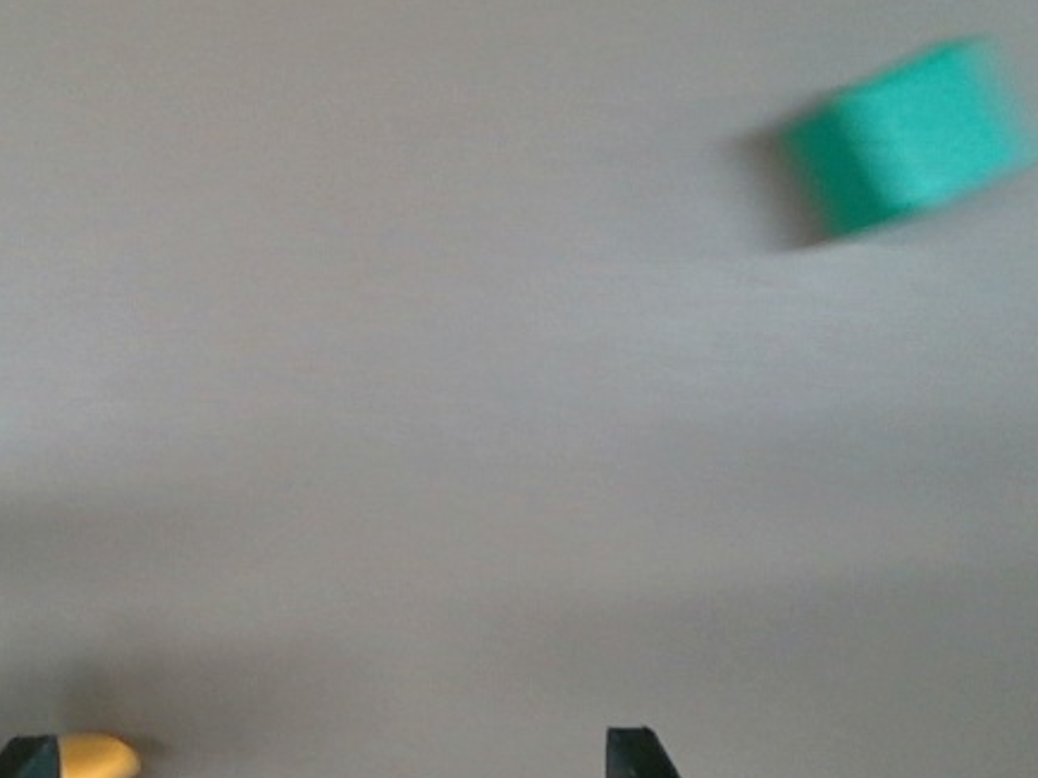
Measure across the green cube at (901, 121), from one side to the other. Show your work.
Actual span ≈ 4.9 cm
Edge pixels: (879, 74), (940, 204)
Span in the image = √((940 - 879)² + (204 - 74)²) = 144 px
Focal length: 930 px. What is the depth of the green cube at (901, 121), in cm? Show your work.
Depth = focal length · actual span / span in the image = 930 · 4.9 / 144 = 31.6 cm
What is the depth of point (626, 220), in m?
0.360
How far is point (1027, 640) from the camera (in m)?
0.368
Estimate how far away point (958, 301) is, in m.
0.365
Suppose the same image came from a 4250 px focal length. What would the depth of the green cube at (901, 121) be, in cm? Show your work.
Depth = focal length · actual span / span in the image = 4250 · 4.9 / 144 = 144.6 cm
